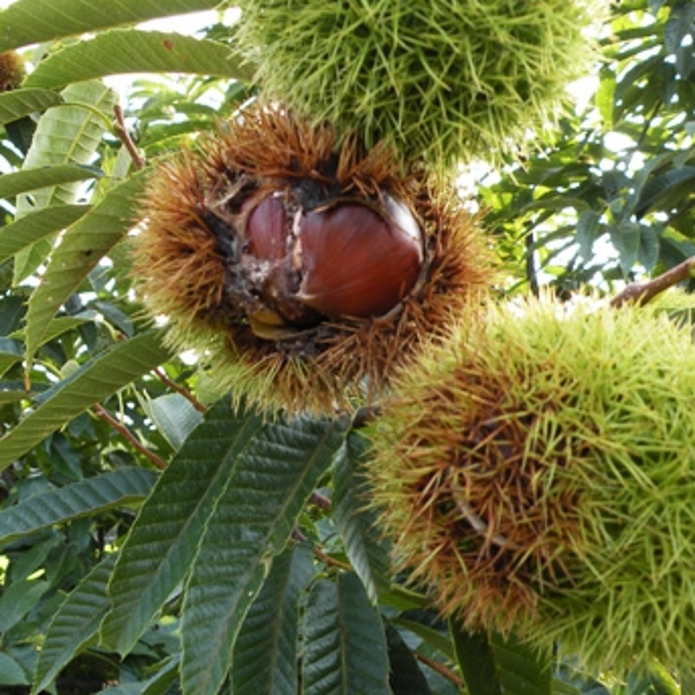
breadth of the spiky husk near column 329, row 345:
80 millimetres
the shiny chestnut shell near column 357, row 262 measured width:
28 millimetres
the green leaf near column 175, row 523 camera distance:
380 millimetres
